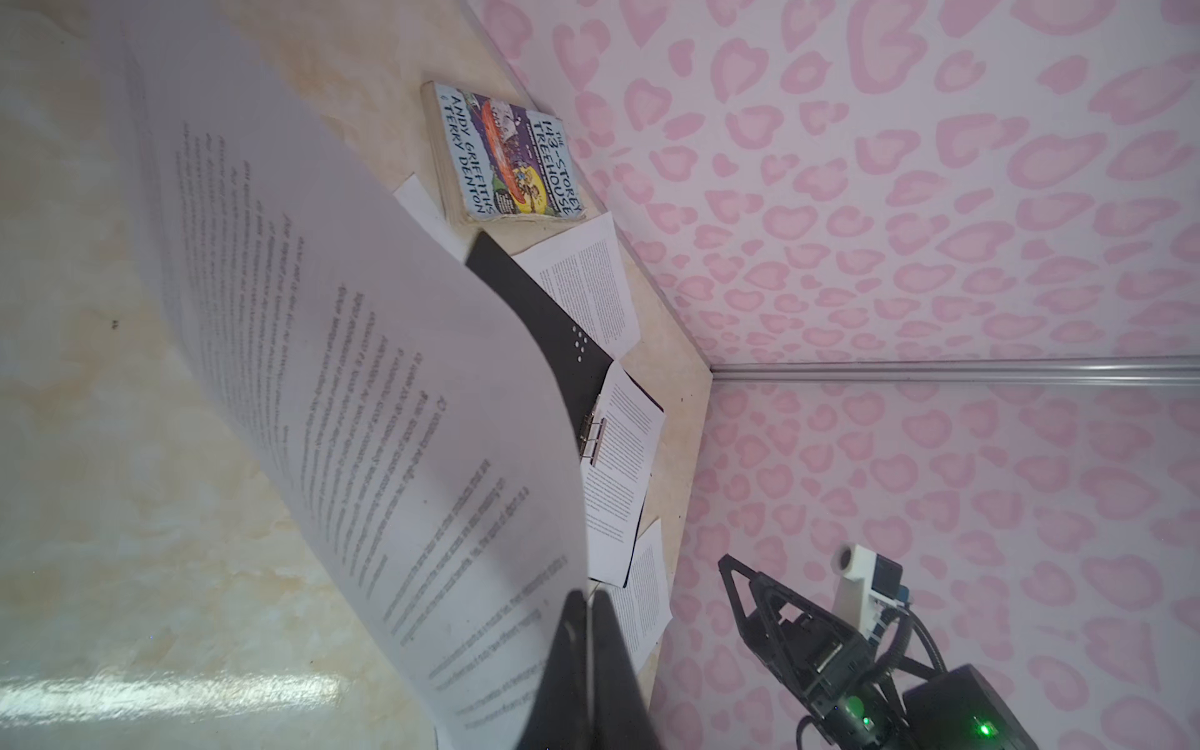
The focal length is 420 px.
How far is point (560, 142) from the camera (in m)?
0.549
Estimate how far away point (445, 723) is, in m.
0.125
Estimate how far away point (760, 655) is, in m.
0.407
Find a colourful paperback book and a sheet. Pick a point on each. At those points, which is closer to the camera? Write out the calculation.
Colourful paperback book: at (502, 157), depth ~ 46.8 cm
Sheet: at (377, 376), depth ~ 11.0 cm
Compare the depths: 11.0 < 46.8
Closer: sheet
